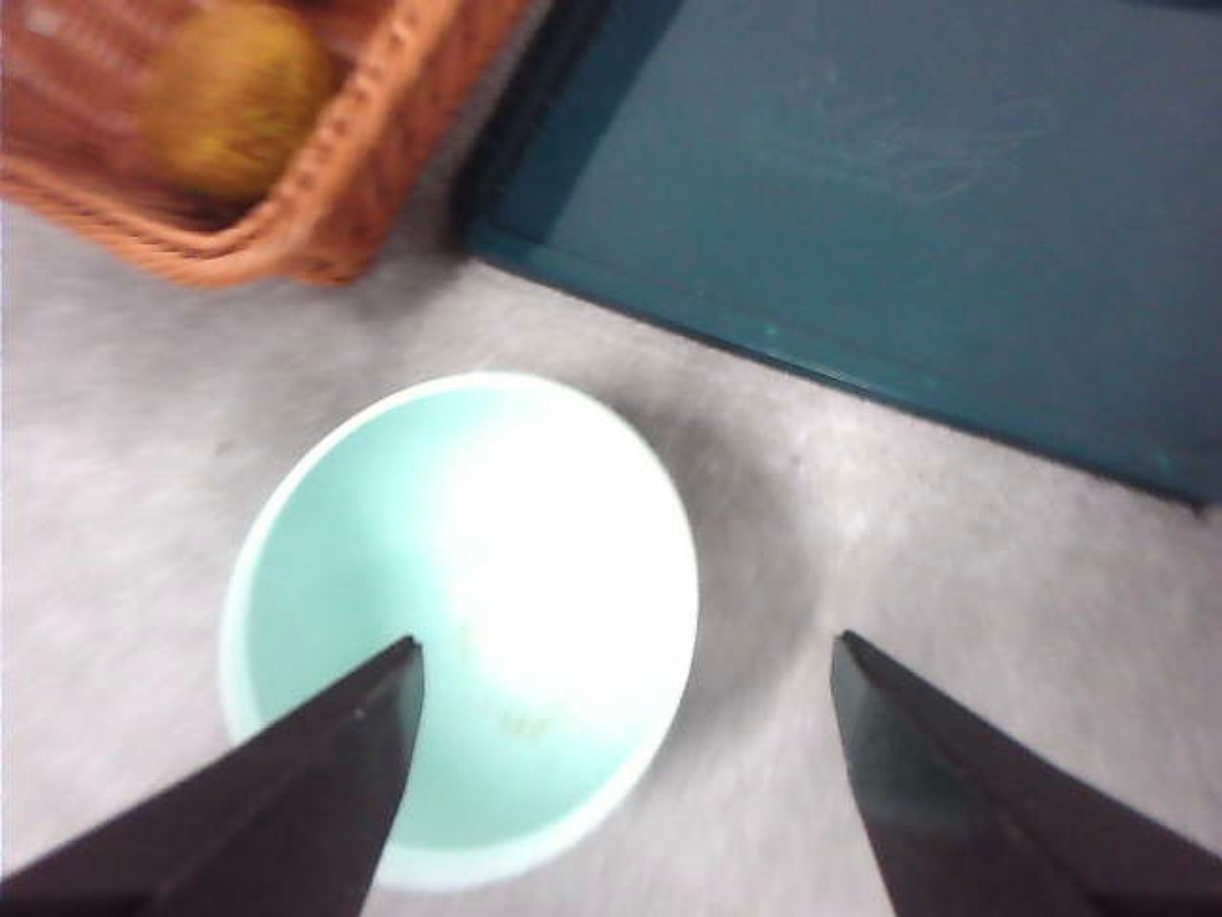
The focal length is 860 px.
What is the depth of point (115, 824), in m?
0.08
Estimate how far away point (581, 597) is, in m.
0.26
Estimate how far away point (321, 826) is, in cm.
9.1
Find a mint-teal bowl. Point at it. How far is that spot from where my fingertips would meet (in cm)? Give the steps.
Where the fingertips would meet: pixel (633, 662), depth ~ 12.3 cm
Mint-teal bowl: pixel (457, 612), depth ~ 26.3 cm
Ahead = object depth - fingertip depth = 26.3 - 12.3 = 14.0 cm
Right of the fingertips ~ -5.3 cm
Down from the fingertips ~ 1.8 cm
Straight-line distance = sqrt(ahead**2 + right**2 + down**2) = sqrt(14.0**2 + (-5.3)**2 + 1.8**2) = 15.1 cm
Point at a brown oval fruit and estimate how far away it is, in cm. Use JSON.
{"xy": [237, 88], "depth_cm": 30.2}
